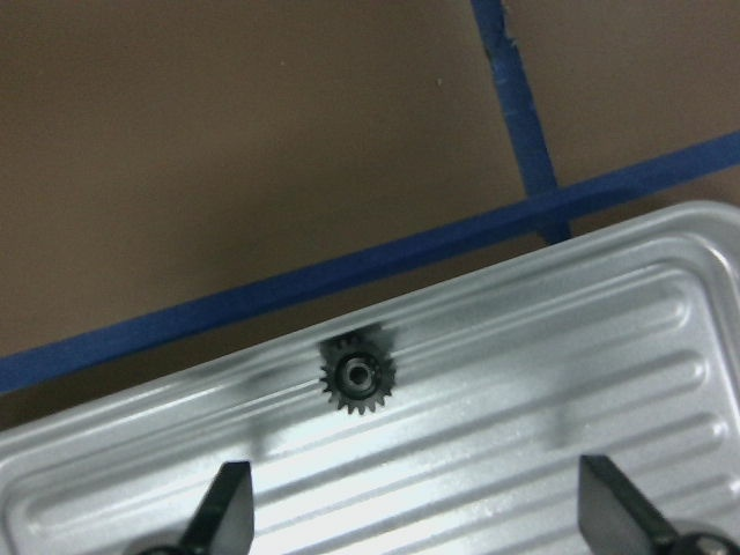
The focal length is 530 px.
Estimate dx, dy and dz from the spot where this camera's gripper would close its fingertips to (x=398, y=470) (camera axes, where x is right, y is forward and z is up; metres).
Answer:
(-0.004, 0.002, 0.000)

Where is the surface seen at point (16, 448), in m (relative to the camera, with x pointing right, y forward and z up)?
(-0.105, 0.155, -0.051)

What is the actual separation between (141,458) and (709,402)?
6.82 inches

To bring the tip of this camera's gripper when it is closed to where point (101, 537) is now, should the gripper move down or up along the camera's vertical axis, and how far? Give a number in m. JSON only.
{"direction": "down", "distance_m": 0.019}

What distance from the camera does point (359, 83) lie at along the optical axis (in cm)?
16.5

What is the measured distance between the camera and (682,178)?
0.547 ft

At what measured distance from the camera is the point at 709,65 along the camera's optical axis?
16.8 cm

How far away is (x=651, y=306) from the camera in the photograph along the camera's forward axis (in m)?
0.16

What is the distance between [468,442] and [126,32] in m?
0.16

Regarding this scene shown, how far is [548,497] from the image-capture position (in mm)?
163

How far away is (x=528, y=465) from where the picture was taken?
0.16 metres

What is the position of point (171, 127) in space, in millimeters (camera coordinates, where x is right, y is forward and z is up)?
(-63, 163, 45)

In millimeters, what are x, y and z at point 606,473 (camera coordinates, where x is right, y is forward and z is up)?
(57, 133, -50)

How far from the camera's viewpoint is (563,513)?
0.536 ft

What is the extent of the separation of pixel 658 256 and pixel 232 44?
5.71 inches

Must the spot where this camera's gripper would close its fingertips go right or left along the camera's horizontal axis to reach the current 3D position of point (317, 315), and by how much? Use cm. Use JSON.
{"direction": "left", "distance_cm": 2.9}

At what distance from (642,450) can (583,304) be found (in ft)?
0.16

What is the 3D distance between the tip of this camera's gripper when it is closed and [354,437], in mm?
21

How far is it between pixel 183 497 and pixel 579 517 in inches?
4.50

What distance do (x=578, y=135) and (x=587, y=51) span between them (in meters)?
0.03

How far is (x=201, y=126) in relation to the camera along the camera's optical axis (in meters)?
0.16

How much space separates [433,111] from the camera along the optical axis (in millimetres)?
166
